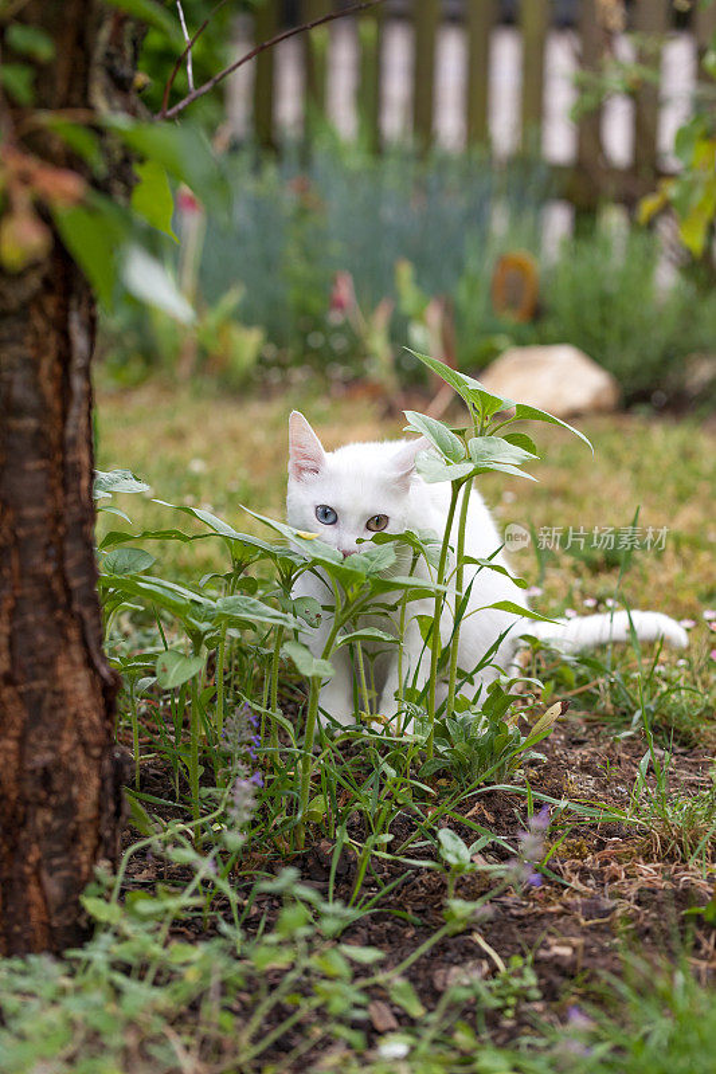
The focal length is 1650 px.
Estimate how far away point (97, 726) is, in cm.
108.8
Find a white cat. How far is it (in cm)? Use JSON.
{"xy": [419, 505], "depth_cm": 148.0}
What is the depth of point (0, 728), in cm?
105.7
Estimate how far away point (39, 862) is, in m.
1.075
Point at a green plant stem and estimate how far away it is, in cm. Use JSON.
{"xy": [437, 622], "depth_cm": 123.4}
